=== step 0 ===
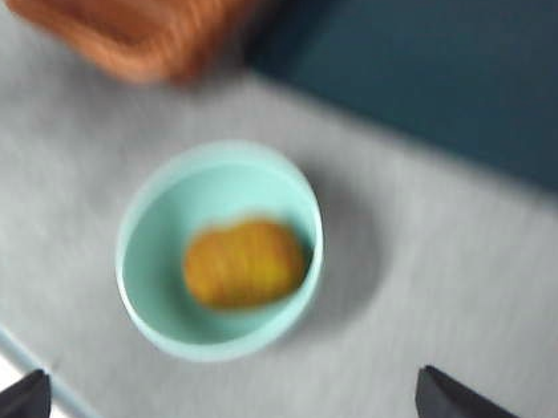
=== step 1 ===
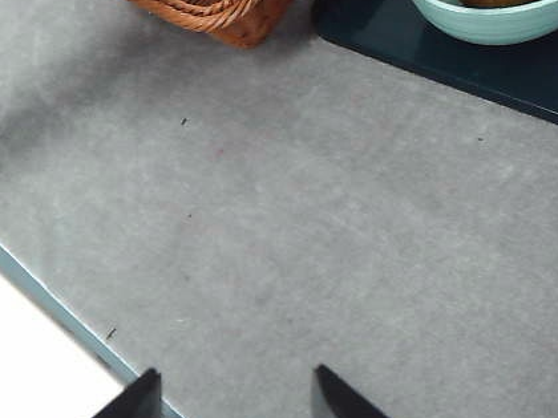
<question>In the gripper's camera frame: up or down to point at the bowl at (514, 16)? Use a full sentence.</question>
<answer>To aim directly at the bowl at (514, 16), the end effector must shift, in its own camera frame, up.</answer>
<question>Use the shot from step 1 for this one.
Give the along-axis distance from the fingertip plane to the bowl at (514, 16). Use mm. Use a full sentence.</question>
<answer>Along the gripper's pointing direction, the bowl at (514, 16) lies ahead of the fingertips by 214 millimetres.</answer>
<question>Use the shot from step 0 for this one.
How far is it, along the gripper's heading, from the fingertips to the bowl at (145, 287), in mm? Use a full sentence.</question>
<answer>Projected onto the approach axis, the distance from the fingertips to the bowl at (145, 287) comes to 211 millimetres.</answer>
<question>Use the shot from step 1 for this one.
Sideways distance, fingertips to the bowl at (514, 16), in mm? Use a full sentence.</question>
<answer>Lining my fingers up with the bowl at (514, 16) takes a sideways move of 139 millimetres right.</answer>
